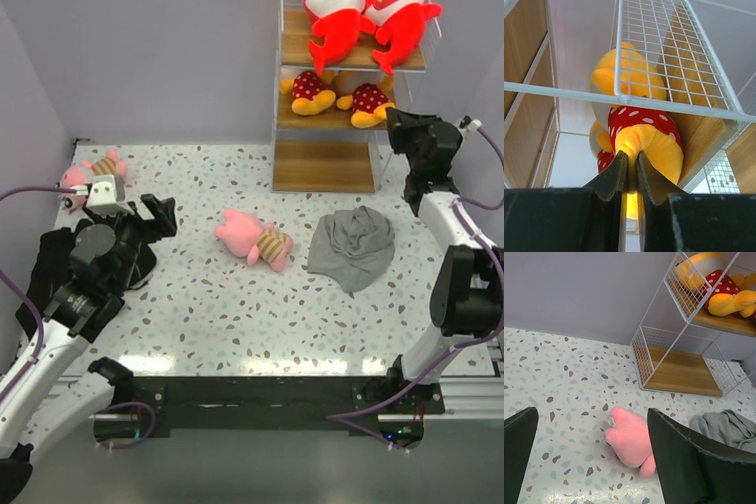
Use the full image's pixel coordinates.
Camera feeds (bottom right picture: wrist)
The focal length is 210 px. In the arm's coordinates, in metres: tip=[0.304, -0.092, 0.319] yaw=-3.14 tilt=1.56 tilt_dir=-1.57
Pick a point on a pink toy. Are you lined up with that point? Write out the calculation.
Pink toy: at (631, 435)
Spot straight below the gripper: (552, 498)
Offset right in the image: about 0.132 m
Offset up in the image: about 0.102 m
Image right, in the arm's axes = (cos(yaw), sin(yaw)) = (cos(-3.14), sin(-3.14)) = (-1.000, -0.002)
Image up, in the arm's axes = (-sin(yaw), cos(yaw)) = (0.002, -1.000)
Move = offset right * image right + offset up * image up = 0.132 * (-1.000, -0.002) + 0.102 * (0.002, -1.000) = (-0.132, -0.102) m
New position = tip + move = (0.304, -0.092) + (-0.132, -0.102) = (0.172, -0.194) m
Length of the move = sqrt((-0.132)^2 + (-0.102)^2) = 0.167 m
Lined up (within 0.02 m)? 0.167 >= 0.02, so no
